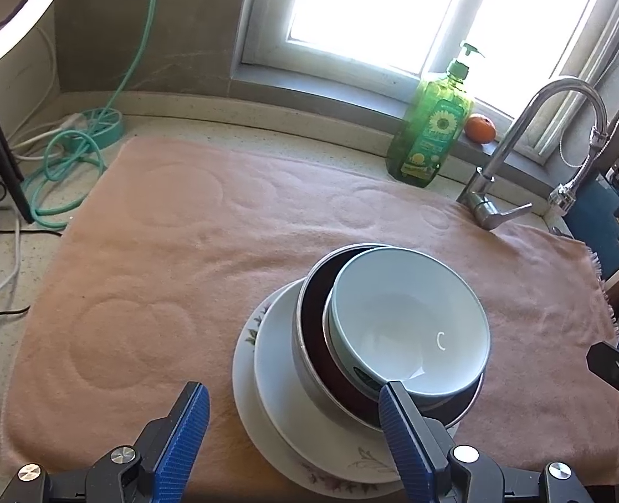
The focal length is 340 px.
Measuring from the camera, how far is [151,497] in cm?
5.6

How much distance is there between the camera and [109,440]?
0.198 m

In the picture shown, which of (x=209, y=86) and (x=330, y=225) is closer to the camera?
(x=330, y=225)

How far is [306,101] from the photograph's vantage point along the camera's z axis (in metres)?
0.570

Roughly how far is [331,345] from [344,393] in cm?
2.7

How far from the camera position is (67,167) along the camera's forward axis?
0.406 metres

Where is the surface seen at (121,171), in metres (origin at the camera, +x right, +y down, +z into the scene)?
(-0.235, -0.109, 0.379)

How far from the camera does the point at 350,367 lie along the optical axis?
168mm

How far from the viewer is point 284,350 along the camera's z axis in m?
0.240

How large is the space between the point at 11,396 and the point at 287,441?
238 millimetres

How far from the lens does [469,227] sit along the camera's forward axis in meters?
0.494

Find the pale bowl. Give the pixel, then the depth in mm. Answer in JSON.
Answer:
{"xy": [407, 319], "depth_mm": 221}

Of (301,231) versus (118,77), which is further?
(118,77)

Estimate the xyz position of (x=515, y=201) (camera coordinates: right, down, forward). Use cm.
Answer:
(48.4, -13.2, 69.7)

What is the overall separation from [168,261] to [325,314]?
197 mm

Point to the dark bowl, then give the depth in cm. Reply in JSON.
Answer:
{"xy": [318, 352], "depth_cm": 18.2}

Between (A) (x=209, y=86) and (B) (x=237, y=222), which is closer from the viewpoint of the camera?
(B) (x=237, y=222)

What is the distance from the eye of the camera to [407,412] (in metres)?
0.090

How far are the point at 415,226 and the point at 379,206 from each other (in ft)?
0.187

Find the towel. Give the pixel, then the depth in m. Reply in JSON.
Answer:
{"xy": [168, 263], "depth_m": 0.316}
